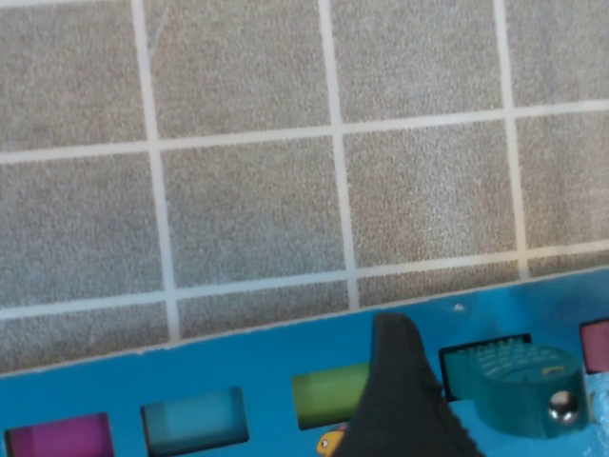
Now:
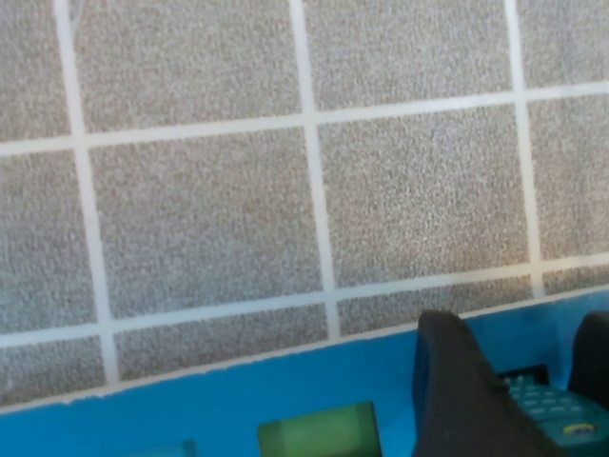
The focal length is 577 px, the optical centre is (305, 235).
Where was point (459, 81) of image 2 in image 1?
[459, 100]
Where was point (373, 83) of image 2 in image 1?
[388, 101]
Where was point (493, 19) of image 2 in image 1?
[488, 51]
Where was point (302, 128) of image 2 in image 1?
[330, 136]
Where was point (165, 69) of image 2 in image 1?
[222, 89]
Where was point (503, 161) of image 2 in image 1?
[495, 166]
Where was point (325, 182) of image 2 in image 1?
[349, 181]
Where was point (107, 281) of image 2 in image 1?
[172, 257]
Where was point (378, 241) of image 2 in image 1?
[391, 230]
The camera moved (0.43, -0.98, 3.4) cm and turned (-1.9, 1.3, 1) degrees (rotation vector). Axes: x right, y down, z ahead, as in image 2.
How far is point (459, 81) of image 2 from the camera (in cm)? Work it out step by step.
Same point in image 1: (459, 100)
Lens distortion: small
With the camera's turn undone = (459, 100) rotated by (1.9, -1.3, -1) degrees = (444, 78)
Parallax in x = 444 - 459 = -15 px
Pixels from centre = 444 - 305 = 139 px
Depth = (focal length × move right - pixels from centre × move ahead) / parallax = (577 × 0.43 - 139 × 3.4) / (-15) = (248.11 - 472.6) / (-15) = -224.49 / (-15) = 15.0 cm
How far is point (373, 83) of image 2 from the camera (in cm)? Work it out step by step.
Same point in image 1: (388, 101)
Lens distortion: small
With the camera's turn undone = (388, 101) rotated by (1.9, -1.3, -1) degrees = (373, 80)
Parallax in y = 80 - 83 = -3 px, too small to triangulate
Depth ≈ 15.4 cm
